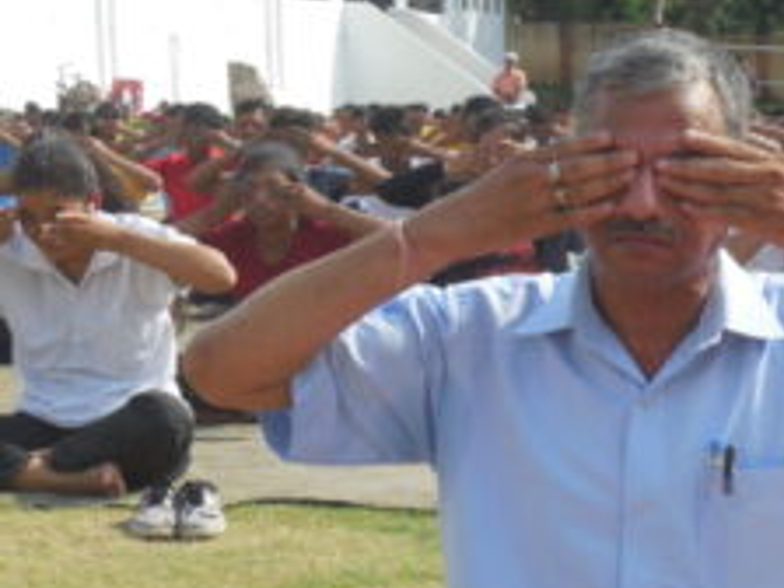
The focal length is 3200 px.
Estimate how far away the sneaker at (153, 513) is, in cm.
599.3
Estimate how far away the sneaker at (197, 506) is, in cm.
599.3
